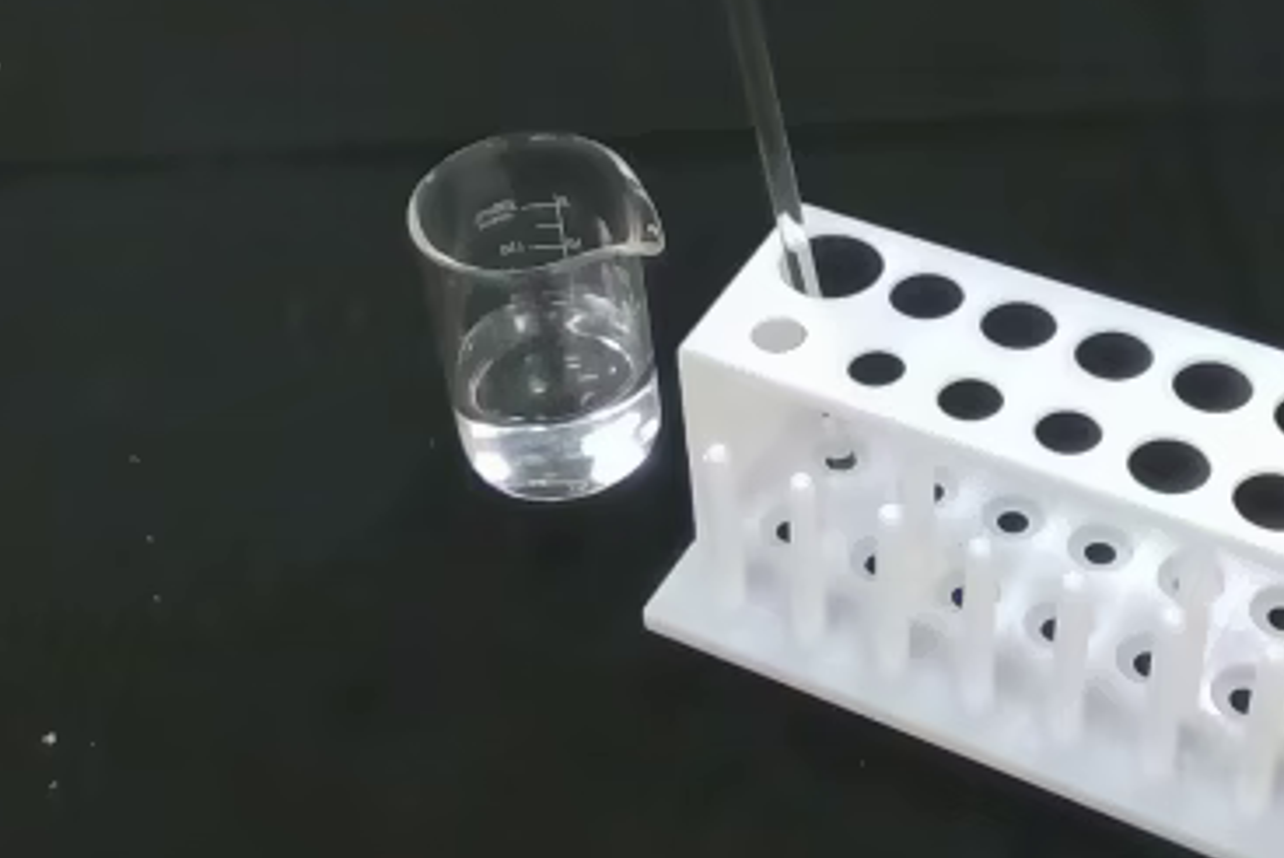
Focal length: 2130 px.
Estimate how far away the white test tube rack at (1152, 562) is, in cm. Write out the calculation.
True size ≈ 13.1 cm
Opposite edges: (1007, 768), (1158, 316)
Apparent size = √((1158 − 1007)² + (768 − 316)²) = 477 px
Distance = focal length × true size ÷ apparent size = 2130 × 13.1 ÷ 477 = 58.5 cm
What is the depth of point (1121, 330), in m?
0.595
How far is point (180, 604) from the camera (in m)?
0.643
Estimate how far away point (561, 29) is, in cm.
86.5
